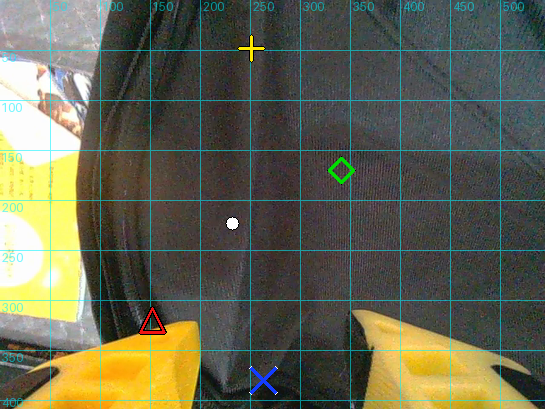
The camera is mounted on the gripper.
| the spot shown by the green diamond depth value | 18 centimeters |
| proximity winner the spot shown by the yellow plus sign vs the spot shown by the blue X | the spot shown by the yellow plus sign |
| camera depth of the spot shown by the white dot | 19 centimeters |
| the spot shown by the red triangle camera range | 20 centimeters |
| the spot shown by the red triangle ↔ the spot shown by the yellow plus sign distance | 17 centimeters |
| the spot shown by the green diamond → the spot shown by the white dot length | 7 centimeters |
